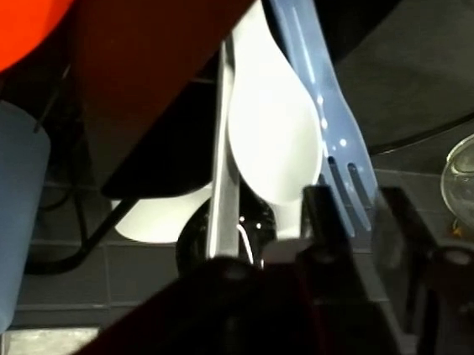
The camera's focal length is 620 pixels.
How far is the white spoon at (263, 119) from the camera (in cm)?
19.5
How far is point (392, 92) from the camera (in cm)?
52.6
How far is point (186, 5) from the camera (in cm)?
20.5
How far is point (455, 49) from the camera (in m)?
0.49
